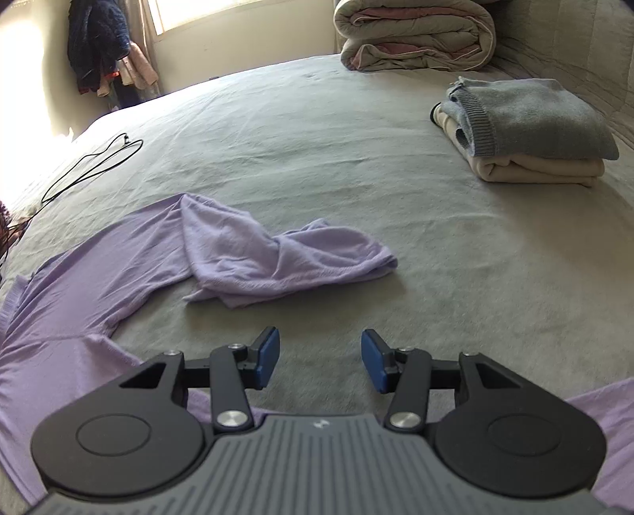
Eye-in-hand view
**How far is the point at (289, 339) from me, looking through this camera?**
18.0cm.

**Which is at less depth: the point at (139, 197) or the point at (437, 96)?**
The point at (139, 197).

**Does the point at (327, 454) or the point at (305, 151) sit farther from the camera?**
The point at (305, 151).

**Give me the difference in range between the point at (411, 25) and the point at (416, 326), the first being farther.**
43.6cm.

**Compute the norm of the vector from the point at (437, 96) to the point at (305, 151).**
32.8cm.

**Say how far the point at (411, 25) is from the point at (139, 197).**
82.9cm.

